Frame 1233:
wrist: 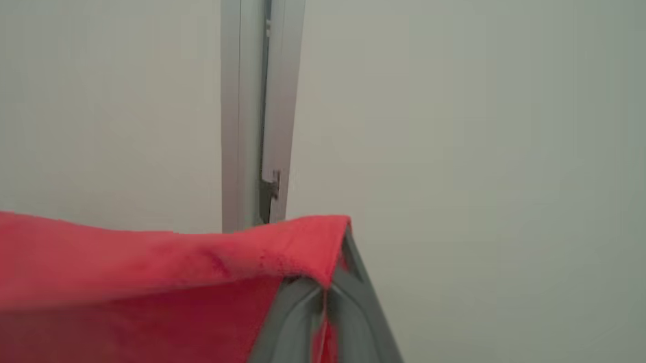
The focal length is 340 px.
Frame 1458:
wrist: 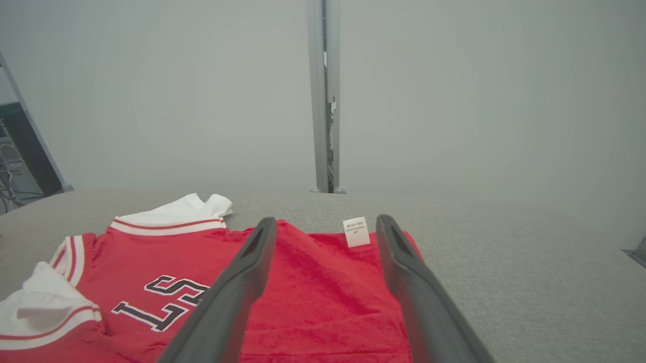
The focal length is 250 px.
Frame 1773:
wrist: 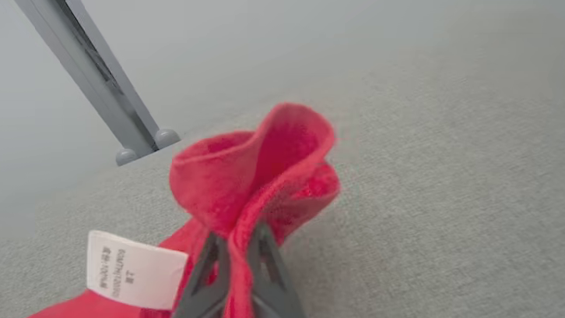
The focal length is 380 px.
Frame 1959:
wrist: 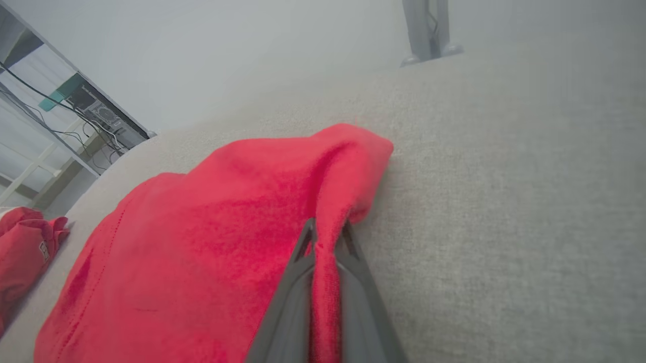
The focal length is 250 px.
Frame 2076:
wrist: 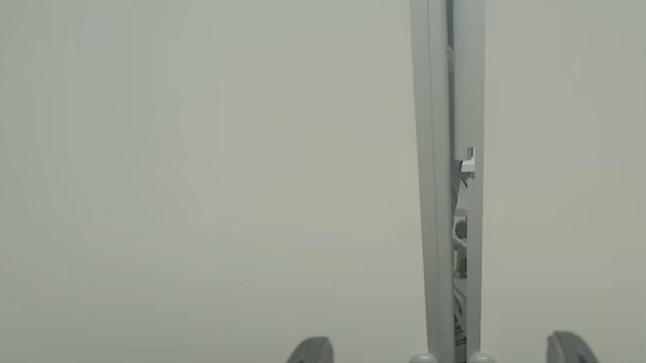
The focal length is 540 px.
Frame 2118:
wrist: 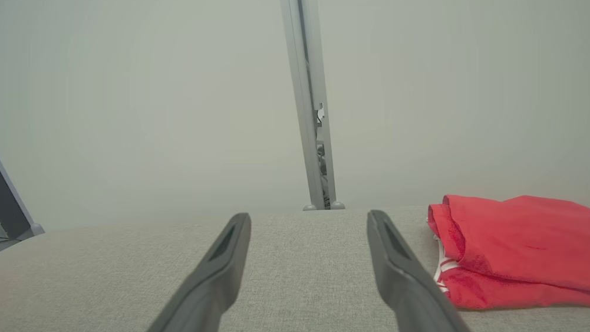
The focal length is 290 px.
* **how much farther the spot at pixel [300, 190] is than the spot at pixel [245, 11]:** 10.2 cm
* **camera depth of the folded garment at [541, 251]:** 25.2 cm
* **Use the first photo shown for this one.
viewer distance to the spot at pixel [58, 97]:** 37.4 cm
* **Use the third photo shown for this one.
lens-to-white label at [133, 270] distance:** 11.3 cm
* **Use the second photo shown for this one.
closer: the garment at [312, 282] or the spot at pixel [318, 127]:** the garment at [312, 282]
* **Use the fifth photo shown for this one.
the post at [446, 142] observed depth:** 58.9 cm
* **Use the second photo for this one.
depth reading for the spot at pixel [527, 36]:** 49.0 cm
